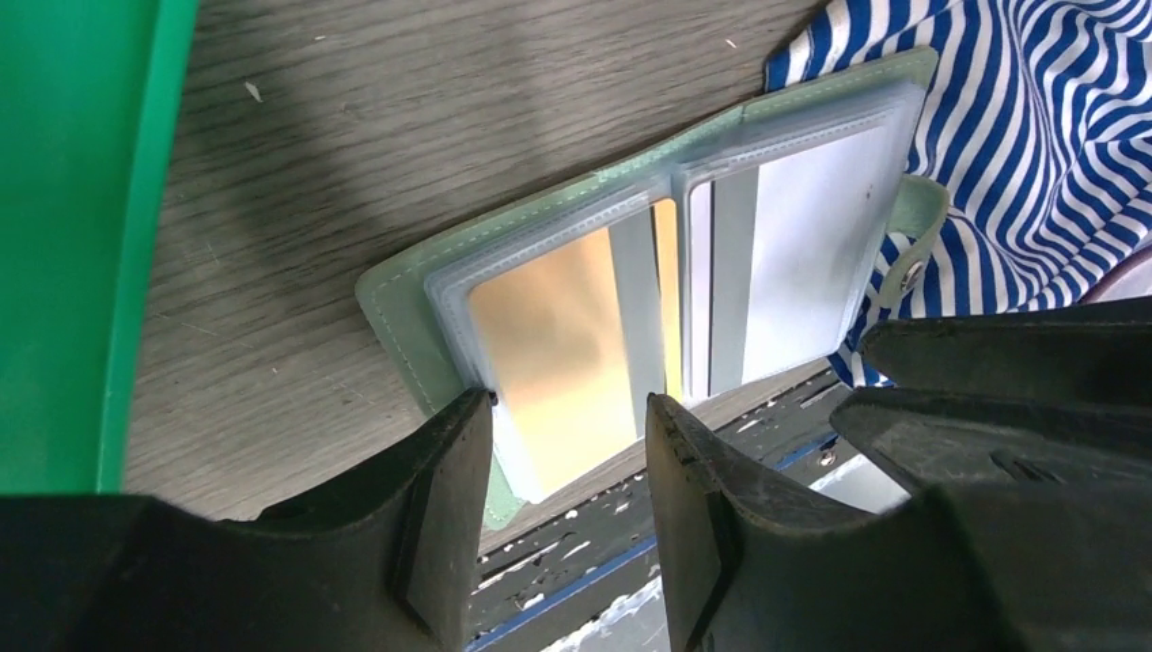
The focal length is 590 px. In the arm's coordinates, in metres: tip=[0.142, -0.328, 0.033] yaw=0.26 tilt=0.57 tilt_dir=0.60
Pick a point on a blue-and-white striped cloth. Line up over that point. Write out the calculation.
Blue-and-white striped cloth: pixel (1034, 135)
Going straight down, the gripper lands at: (552, 383)
Error right in the image ≈ 0.171 m
Error up in the image ≈ 0.038 m
Image right, in the arm's axes = (cos(yaw), sin(yaw)) = (cos(0.26), sin(0.26)) = (0.966, 0.257)
Image up, in the arm's axes = (-sin(yaw), cos(yaw)) = (-0.257, 0.966)
Move = error right * image right + error up * image up = 0.171 * (0.966, 0.257) + 0.038 * (-0.257, 0.966) = (0.155, 0.081) m
New position = tip + move = (0.142, -0.328) + (0.155, 0.081) = (0.297, -0.247) m
Distance to move = sqrt(0.155^2 + 0.081^2) = 0.175 m
Lined up already (within 0.02 m)? 0.175 >= 0.02, so no
